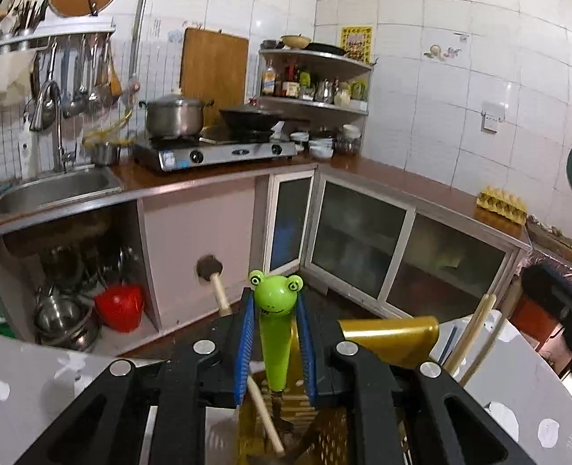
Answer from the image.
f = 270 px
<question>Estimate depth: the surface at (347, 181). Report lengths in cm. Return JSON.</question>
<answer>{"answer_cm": 128.4}</answer>
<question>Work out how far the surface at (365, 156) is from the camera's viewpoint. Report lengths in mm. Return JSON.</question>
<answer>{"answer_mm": 1777}</answer>
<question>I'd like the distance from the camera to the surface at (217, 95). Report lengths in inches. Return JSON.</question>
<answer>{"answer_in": 54.2}</answer>
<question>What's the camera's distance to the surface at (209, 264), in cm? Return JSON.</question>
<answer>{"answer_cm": 117.7}</answer>
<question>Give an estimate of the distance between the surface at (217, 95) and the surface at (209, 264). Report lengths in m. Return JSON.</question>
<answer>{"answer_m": 0.935}</answer>
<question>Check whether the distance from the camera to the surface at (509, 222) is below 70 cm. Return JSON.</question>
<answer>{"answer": false}</answer>
